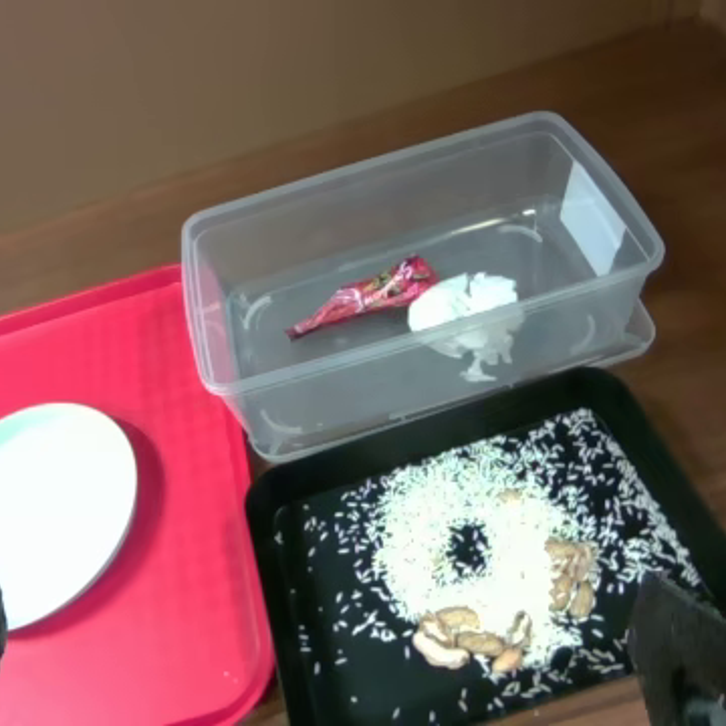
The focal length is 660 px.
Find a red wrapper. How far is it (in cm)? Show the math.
Pixel: (378, 293)
Edge pixels: (290, 334), (431, 270)
Span in pixels = sqrt((431 - 290)**2 + (334 - 270)**2) = 155 px
True span ~ 13.1 cm
Depth = focal length * true span / span in pixels = 660 * 13.1 / 155 = 55.8 cm
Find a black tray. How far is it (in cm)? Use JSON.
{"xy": [396, 682], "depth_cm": 39.2}
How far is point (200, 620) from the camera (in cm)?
43.7
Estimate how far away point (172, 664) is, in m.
0.424
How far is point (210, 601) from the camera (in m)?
0.443
